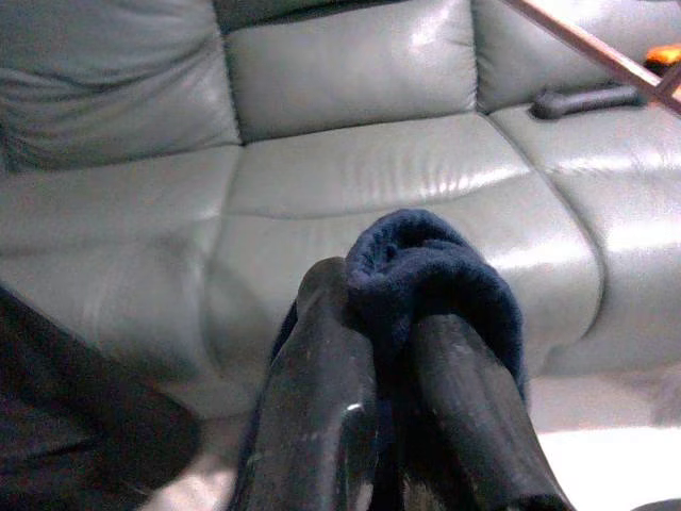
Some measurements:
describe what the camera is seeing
A black gripper holds a bunched navy cloth in front of a grey leather-look sofa, with a dark elongated object lying on the seat at the right.

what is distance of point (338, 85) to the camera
879 mm

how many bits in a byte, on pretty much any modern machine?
8 bits

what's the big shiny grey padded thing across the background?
It's a grey leather-look sofa.

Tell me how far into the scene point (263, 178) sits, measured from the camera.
784 mm

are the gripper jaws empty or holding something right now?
Holding something

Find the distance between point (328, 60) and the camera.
873 mm

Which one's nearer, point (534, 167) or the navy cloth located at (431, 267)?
the navy cloth located at (431, 267)

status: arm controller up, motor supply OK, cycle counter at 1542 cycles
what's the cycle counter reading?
The cycle counter is at 1542 cycles.

